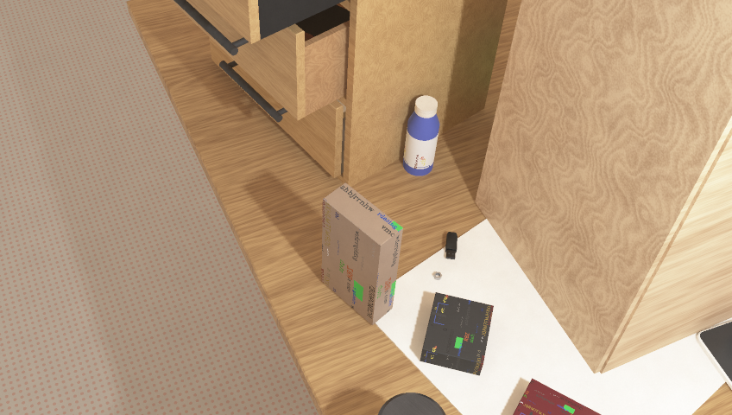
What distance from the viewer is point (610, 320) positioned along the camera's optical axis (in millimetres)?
946

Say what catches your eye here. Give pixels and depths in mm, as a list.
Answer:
- box [457, 334]: 1008 mm

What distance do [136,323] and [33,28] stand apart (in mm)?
1207

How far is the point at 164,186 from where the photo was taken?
2.323 meters

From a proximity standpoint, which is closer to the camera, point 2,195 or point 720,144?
point 720,144

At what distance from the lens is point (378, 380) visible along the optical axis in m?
1.000

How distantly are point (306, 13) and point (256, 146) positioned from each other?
0.341 m

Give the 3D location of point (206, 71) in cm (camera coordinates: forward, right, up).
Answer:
(133.0, -25.2, 21.5)

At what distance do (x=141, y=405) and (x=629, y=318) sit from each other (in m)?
1.309

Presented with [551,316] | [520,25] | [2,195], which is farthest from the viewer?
[2,195]

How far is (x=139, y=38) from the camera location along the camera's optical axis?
2.712 metres

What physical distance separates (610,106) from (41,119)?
202.7 cm

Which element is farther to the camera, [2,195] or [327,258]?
[2,195]

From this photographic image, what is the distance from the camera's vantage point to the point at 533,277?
42.83 inches

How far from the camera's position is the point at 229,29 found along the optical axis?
1071 millimetres

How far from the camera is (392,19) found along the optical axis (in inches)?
39.58

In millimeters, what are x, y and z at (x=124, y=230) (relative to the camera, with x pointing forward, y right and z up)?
(2221, -637, -60)

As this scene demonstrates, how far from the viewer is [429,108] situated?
112.4cm
